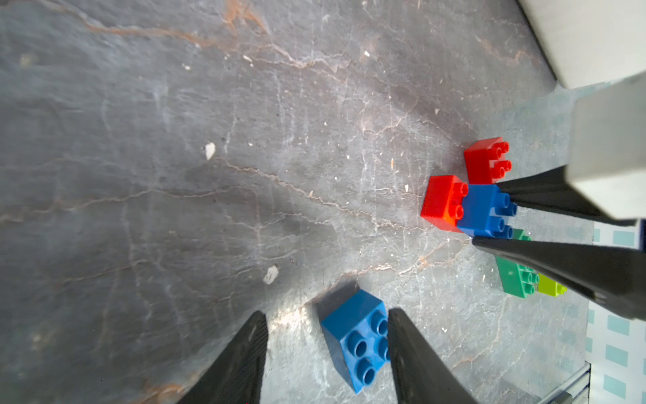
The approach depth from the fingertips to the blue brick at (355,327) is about 1.2 cm.
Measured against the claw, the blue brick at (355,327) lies right.
